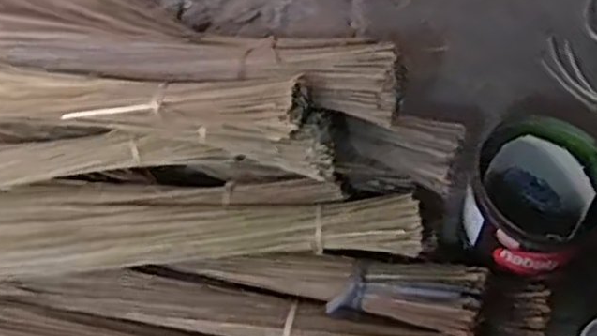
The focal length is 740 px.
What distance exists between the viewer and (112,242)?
85.0 cm

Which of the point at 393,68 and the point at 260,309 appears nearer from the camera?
the point at 393,68

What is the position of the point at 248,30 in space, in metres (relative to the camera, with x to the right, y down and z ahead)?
(-0.072, -0.202, 1.086)

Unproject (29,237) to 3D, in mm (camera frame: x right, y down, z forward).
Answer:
(-294, 75, 860)

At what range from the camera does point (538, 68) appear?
3.371 feet

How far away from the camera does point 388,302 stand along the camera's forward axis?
0.776 metres

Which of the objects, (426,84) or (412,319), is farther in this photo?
(426,84)

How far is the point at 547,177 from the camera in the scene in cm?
84.9

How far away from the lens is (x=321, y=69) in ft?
2.464

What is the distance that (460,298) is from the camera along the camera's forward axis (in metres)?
0.749

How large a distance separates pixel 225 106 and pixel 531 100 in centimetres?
46.3

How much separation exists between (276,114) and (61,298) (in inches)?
12.38

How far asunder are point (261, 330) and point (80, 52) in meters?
0.380

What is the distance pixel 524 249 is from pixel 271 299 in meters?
0.272

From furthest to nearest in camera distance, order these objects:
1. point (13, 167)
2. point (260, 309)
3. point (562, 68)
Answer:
point (562, 68) > point (13, 167) > point (260, 309)

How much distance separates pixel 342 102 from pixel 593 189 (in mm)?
292

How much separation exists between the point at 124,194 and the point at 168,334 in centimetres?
16.3

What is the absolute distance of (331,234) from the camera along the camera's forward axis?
79.3cm

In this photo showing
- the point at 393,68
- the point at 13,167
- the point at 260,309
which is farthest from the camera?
the point at 13,167

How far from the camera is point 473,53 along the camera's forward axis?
1.057m

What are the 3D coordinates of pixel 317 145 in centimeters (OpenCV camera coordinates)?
(2.0, -2.4, 77.5)

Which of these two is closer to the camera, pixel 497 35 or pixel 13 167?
pixel 13 167

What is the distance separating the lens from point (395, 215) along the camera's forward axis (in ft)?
2.531
